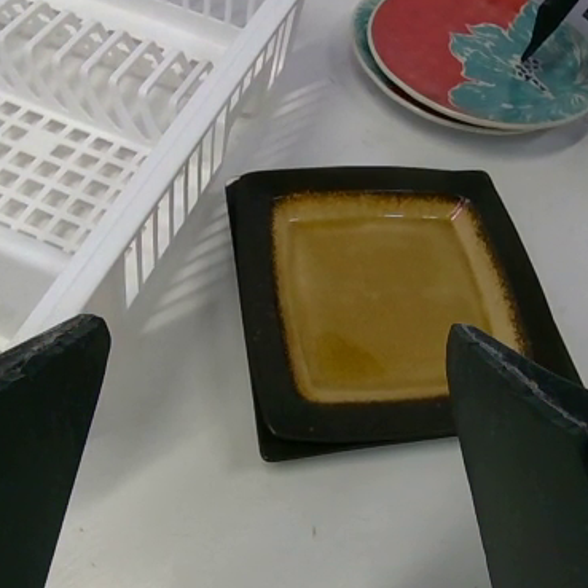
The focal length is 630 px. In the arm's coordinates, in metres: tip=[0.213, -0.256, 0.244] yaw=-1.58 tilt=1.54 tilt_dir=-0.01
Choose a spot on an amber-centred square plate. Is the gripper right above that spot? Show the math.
Amber-centred square plate: at (386, 292)
Spot straight below the gripper: (215, 556)
Offset right in the picture ≈ 0.097 m
Offset up in the picture ≈ 0.165 m
Picture right, in the arm's axes = (cos(yaw), sin(yaw)) = (cos(-1.58), sin(-1.58)) = (-0.009, -1.000)
Picture up, in the arm's axes = (-sin(yaw), cos(yaw)) = (1.000, -0.009)
Move = offset right * picture right + offset up * picture up = 0.097 * (-0.009, -1.000) + 0.165 * (1.000, -0.009) = (0.164, -0.098) m
Target = tip + move = (0.213, -0.256) + (0.164, -0.098) = (0.377, -0.354) m
Length of the move = sqrt(0.164^2 + (-0.098)^2) = 0.191 m
Lined up (within 0.02 m)? 0.191 >= 0.02, so no
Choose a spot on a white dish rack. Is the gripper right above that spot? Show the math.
White dish rack: at (27, 117)
Spot straight below the gripper: (215, 556)
Offset right in the picture ≈ -0.171 m
Offset up in the picture ≈ 0.297 m
Picture right, in the arm's axes = (cos(yaw), sin(yaw)) = (cos(-1.58), sin(-1.58)) = (-0.009, -1.000)
Picture up, in the arm's axes = (-sin(yaw), cos(yaw)) = (1.000, -0.009)
Move = offset right * picture right + offset up * picture up = -0.171 * (-0.009, -1.000) + 0.297 * (1.000, -0.009) = (0.299, 0.168) m
Target = tip + move = (0.213, -0.256) + (0.299, 0.168) = (0.512, -0.088) m
Length of the move = sqrt(0.299^2 + 0.168^2) = 0.343 m
Lined up (within 0.02 m)? 0.343 >= 0.02, so no
